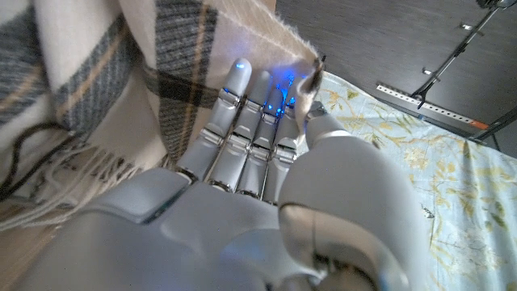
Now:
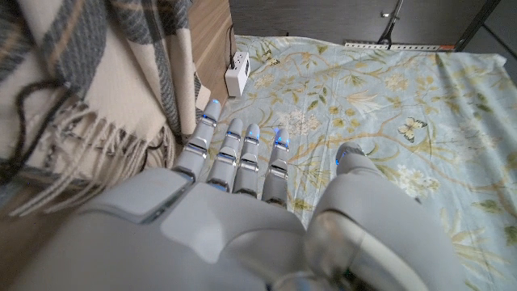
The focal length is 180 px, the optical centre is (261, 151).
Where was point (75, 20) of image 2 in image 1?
[99, 69]
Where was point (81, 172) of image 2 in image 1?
[68, 198]
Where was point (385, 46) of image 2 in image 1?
[418, 102]
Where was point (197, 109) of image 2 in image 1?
hidden
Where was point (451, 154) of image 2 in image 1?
[450, 260]
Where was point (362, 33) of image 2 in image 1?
[398, 81]
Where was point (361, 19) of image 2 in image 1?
[401, 68]
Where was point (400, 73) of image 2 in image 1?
[422, 150]
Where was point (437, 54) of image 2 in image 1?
[466, 142]
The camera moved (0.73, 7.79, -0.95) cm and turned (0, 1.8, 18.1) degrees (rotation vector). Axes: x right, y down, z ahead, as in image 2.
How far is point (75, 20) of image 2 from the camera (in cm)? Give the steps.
Match in image 1: (99, 69)
Lens distortion: small, but non-square pixels can throw off triangulation
Depth by eye ≈ 13.5 cm
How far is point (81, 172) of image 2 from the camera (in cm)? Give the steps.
Match in image 1: (68, 198)
Lens distortion: small
With the camera's turn undone = (68, 198) rotated by (0, -1.8, -18.1) degrees = (81, 260)
Shift in y = 260 - 172 = 88 px
Pixels from centre = 260 - 151 = 109 px
Depth = (focal length * move down - pixels from centre * move ahead) / shift = (180 * 7.79 - 109 * (-0.95)) / 88 = (1402.2 - (-103.55)) / 88 = 1505.75 / 88 = 17.1 cm
